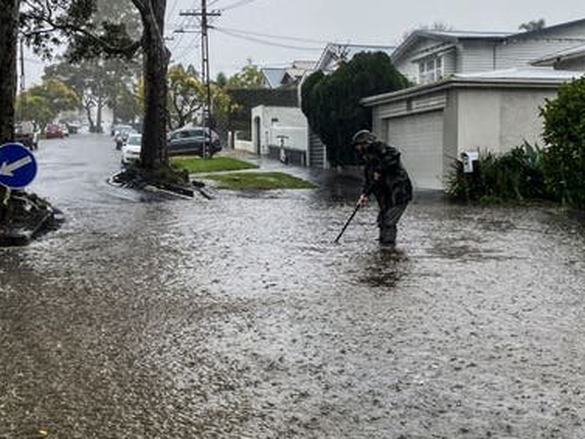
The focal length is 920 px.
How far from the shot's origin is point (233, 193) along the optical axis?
23.8m

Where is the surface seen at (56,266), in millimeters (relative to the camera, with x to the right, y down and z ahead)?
(-2718, 536, 10525)

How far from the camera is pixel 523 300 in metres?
8.46

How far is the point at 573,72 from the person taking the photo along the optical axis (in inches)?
1100

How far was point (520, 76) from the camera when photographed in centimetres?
2341

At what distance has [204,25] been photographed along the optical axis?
52.0 meters

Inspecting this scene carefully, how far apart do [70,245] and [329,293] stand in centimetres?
505

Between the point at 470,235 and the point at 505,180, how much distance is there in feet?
26.6

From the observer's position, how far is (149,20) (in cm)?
2521

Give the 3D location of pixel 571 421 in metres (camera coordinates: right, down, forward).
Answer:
(1.45, 1.05, 4.82)

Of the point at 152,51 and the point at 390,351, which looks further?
the point at 152,51

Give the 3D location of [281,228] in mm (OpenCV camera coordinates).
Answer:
(-179, 153, 15040)

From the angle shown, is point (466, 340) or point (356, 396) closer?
point (356, 396)

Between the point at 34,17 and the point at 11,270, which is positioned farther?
the point at 34,17

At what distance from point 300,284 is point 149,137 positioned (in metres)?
17.6

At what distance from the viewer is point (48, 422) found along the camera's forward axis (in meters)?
4.68

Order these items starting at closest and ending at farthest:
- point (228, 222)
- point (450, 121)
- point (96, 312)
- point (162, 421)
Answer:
point (162, 421) → point (96, 312) → point (228, 222) → point (450, 121)

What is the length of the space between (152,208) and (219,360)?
42.6ft

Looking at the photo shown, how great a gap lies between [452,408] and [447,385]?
19.3 inches

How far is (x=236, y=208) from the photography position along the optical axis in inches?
752

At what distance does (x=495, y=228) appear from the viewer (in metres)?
15.2

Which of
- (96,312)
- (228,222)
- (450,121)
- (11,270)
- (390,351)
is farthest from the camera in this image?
(450,121)

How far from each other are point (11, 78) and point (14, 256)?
16.4 feet
